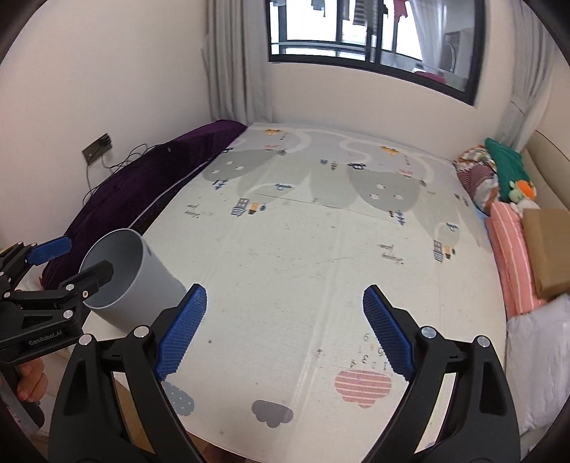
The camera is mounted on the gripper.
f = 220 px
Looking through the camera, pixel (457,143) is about 1.106 m away.
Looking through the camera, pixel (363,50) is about 1.055 m away.
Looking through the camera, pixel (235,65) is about 1.140 m away.
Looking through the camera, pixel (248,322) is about 0.567 m away.
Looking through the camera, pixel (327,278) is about 0.657 m away.
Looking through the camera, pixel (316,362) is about 0.489 m away.
